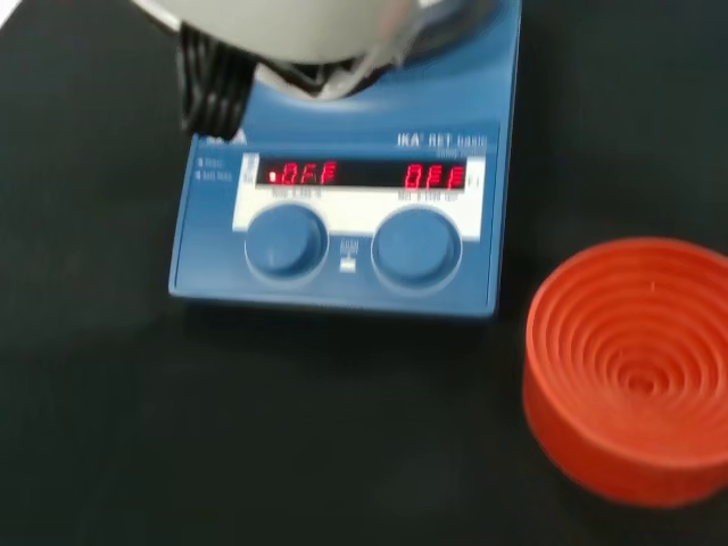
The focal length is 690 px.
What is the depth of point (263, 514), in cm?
29.6
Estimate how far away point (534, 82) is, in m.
0.413
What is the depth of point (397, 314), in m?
0.320
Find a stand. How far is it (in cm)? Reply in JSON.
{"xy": [631, 381], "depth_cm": 28.4}
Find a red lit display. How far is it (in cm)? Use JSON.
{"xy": [362, 173], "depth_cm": 33.2}
